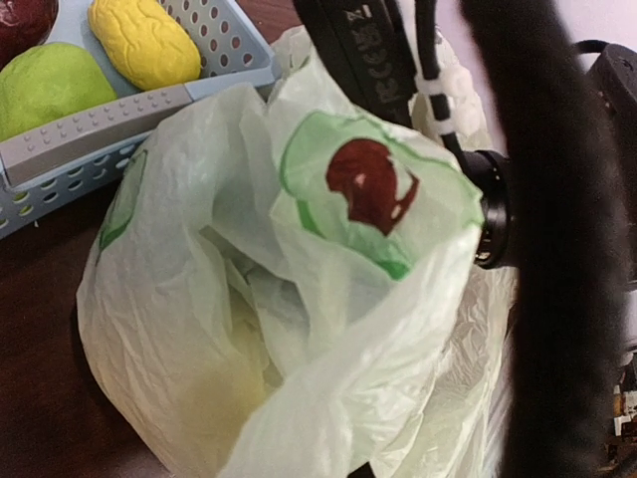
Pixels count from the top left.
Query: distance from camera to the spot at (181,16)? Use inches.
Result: 7.1 inches
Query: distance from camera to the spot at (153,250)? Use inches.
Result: 4.2 inches
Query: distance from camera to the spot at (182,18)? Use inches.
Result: 7.1 inches
